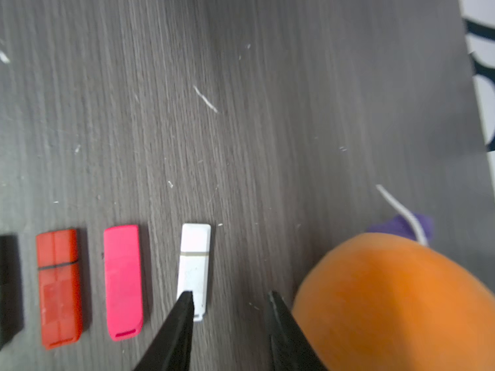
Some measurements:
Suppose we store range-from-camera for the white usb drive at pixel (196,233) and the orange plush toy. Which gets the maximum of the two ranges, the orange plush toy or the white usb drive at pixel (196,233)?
the white usb drive
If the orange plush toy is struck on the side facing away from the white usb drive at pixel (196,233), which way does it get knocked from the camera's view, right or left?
left
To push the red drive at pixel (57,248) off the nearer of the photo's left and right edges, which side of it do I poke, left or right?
right
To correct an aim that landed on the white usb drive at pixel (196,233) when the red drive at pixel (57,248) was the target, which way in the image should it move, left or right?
left
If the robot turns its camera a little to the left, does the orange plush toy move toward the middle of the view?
no
